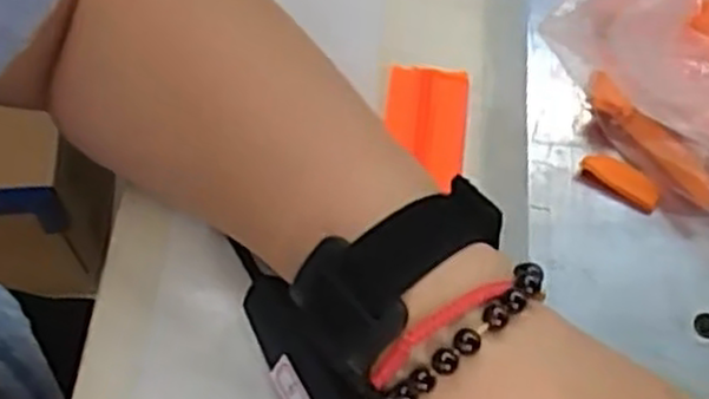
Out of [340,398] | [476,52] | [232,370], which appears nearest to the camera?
[340,398]

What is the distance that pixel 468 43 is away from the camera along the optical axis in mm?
414

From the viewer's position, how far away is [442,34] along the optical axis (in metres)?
0.417

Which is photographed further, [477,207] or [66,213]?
[66,213]

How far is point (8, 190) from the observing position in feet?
3.308

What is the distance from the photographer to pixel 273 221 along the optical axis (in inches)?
12.44

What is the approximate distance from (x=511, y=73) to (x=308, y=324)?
0.534ft

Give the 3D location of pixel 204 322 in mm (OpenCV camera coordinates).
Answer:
(-60, 50, 355)

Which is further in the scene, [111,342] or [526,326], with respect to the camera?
[111,342]

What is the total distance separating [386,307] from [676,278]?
0.497 ft

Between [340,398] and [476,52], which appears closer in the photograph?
[340,398]

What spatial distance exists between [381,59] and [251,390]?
0.537ft

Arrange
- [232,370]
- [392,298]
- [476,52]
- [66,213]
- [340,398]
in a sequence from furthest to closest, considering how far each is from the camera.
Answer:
[66,213], [476,52], [232,370], [340,398], [392,298]

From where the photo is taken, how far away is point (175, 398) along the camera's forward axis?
338 millimetres

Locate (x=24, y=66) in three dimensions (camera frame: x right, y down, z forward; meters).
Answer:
(-0.138, -0.055, 0.366)

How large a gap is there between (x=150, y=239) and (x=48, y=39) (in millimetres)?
91

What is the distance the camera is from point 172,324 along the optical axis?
1.168 feet

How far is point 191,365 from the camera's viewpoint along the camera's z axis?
34.7cm

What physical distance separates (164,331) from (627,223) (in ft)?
0.631

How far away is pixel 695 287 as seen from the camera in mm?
351

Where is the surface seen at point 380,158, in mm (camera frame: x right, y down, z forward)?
(9, -14, 302)

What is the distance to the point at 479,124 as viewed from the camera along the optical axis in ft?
1.283

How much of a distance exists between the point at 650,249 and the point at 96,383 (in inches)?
8.87
